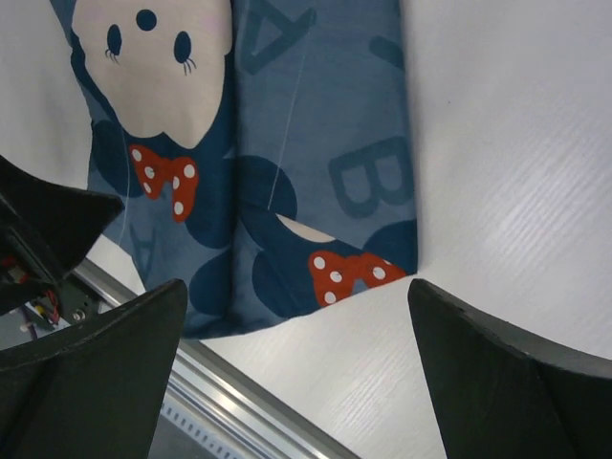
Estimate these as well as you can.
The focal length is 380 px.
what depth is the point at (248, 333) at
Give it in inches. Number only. 14.0
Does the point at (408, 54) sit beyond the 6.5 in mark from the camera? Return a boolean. True
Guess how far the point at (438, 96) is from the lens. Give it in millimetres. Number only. 214
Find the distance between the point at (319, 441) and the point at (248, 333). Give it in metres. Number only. 0.141
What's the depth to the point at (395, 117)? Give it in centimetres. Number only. 22.3
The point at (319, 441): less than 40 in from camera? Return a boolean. True
